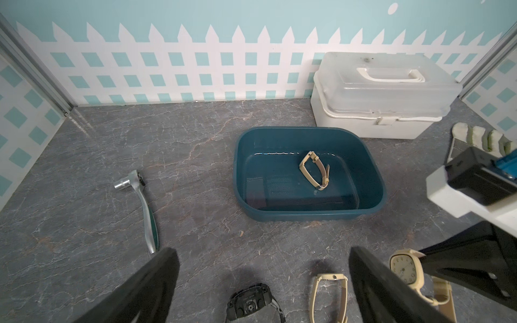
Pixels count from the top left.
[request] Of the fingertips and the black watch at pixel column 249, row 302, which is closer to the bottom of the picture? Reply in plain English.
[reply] The black watch at pixel column 249, row 302 is closer to the bottom edge than the fingertips.
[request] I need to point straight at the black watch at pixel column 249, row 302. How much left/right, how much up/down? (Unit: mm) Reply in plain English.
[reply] Slide 14 millimeters to the left and 148 millimeters down.
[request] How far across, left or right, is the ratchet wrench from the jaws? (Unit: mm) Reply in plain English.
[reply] Should be 177 millimeters to the left.
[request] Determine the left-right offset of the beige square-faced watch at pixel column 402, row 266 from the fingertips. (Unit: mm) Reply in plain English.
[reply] Probably 162 millimeters to the right.
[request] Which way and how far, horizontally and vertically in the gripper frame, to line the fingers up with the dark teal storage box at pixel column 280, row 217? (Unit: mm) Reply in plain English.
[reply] To line the gripper up with the dark teal storage box at pixel column 280, row 217 in its own frame, it should move 28 millimeters to the right and 108 millimeters down.
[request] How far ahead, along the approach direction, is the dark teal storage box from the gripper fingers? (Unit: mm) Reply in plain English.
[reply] Roughly 138 millimeters ahead of the tips.
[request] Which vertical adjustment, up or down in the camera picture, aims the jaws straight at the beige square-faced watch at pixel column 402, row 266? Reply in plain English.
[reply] Down, in its own frame.
